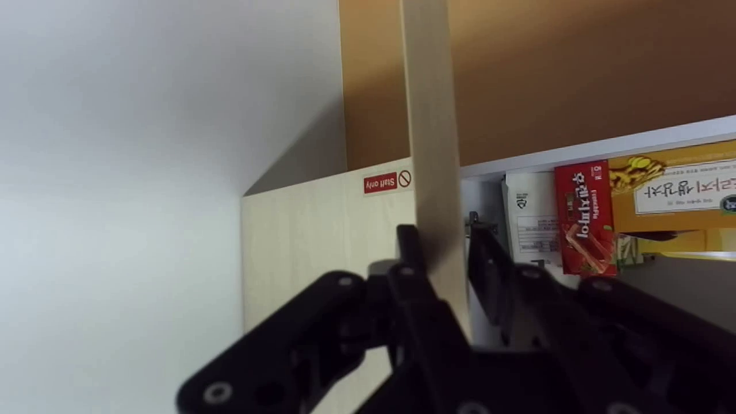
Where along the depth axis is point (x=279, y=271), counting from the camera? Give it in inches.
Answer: 32.3 in
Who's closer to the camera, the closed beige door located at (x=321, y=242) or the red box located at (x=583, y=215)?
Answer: the red box
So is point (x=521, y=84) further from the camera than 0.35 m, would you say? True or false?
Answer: true
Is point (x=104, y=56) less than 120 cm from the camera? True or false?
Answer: true
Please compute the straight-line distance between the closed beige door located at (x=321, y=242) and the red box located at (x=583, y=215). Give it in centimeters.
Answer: 40.1 cm
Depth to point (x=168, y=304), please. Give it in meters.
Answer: 0.820 m
